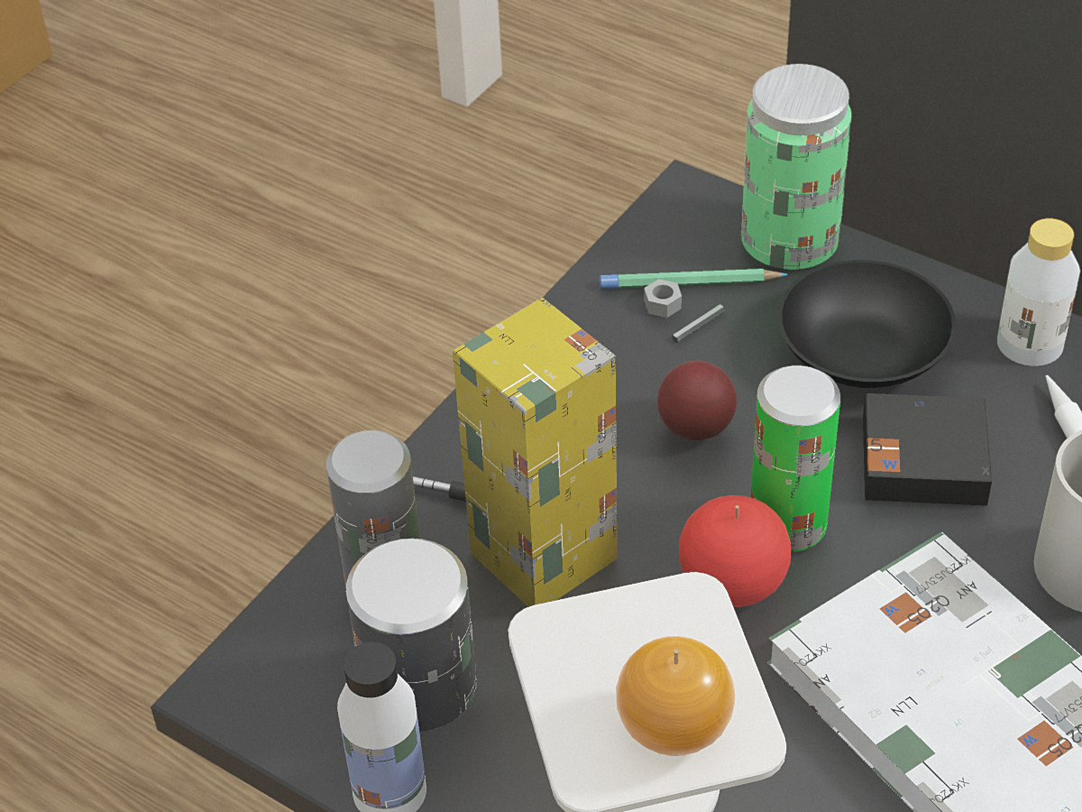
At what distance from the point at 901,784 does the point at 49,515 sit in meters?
1.519

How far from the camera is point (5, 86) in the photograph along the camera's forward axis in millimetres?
3096

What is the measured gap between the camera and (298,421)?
259.1 cm

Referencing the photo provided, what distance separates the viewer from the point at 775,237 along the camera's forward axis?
153.6cm

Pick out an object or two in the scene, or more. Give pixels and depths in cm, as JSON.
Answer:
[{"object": "can", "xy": [796, 450], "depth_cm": 128.8}]

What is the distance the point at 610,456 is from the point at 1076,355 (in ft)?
1.346

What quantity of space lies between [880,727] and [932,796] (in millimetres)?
56

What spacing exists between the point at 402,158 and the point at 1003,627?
181.7 centimetres

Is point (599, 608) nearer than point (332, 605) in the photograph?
Yes

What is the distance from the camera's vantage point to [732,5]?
3195 millimetres

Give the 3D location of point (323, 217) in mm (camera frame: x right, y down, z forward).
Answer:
(-311, -268, 2869)

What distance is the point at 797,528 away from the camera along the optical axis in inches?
52.86

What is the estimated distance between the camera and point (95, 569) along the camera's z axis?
2430mm

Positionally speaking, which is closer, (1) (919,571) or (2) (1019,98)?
(1) (919,571)

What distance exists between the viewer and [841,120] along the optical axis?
1.473 meters

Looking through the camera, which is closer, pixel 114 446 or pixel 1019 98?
pixel 1019 98

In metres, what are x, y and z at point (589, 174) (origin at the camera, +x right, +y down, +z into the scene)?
(0.070, -0.336, 2.916)

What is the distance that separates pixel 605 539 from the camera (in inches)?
52.85
